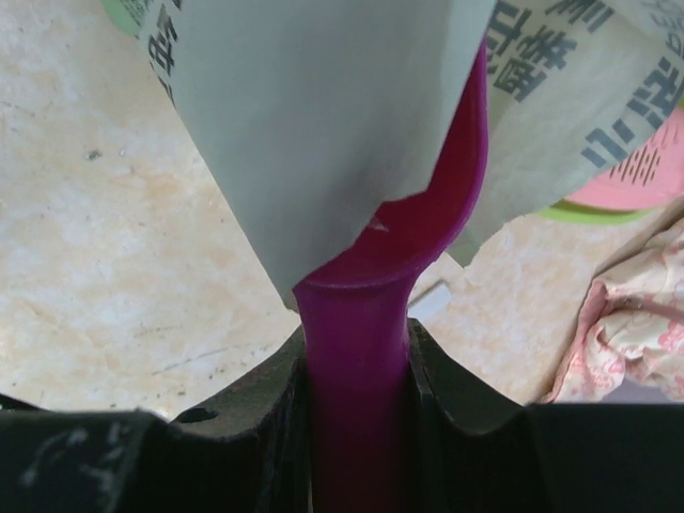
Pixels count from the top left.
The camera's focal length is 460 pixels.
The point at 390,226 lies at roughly 93 mm from the camera.
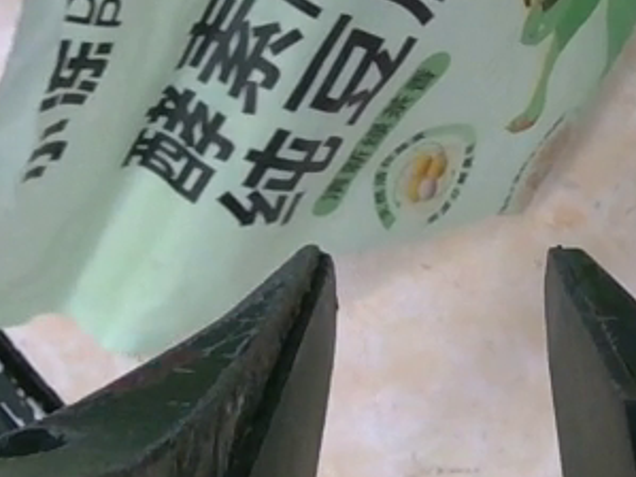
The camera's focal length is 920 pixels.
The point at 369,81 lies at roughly 218 mm from the camera.
